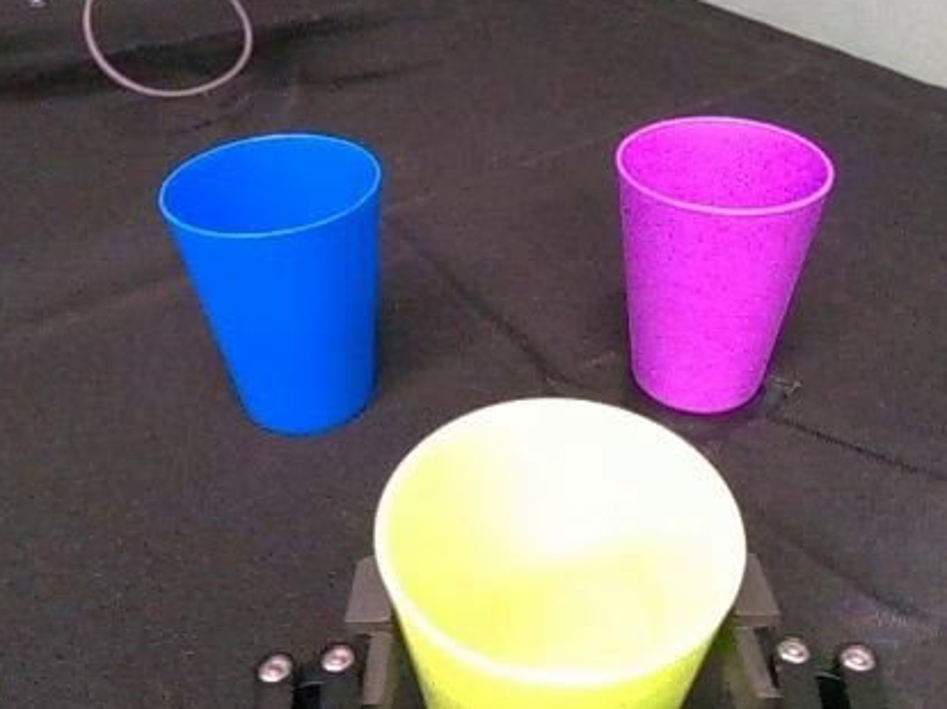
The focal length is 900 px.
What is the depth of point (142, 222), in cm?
40.9
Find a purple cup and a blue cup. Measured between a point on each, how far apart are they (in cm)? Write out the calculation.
Purple cup: at (721, 264), depth ≈ 25.6 cm
Blue cup: at (289, 287), depth ≈ 25.1 cm
Offset across the image ≈ 12.2 cm
Depth offset = 25.6 - 25.1 = 0.5 cm
Total distance = √(offset across the image² + depth offset²) = √(12.2² + 0.5²) = 12.2 cm
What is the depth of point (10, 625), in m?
0.239
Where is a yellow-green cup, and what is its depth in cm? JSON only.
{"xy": [561, 550], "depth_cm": 18.7}
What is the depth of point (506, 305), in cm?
35.2
